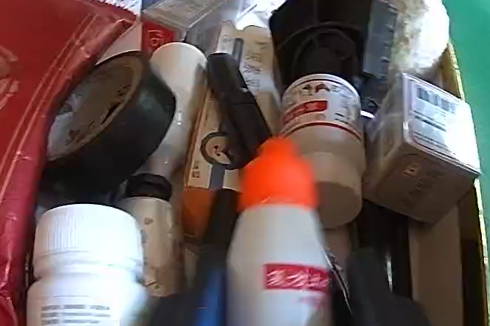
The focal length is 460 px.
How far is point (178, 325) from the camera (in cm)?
8.6
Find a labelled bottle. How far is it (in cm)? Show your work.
Location: (280, 279)
Edges: (227, 267), (329, 267)
Apparent span = 329 - 227 = 102 px
Physical span ~ 2.4 cm
Distance from the camera = focal length * physical span / apparent span = 460 * 2.4 / 102 = 10.8 cm
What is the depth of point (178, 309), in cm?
9.2
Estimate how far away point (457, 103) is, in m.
0.187
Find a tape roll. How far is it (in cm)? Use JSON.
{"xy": [115, 116], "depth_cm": 13.4}
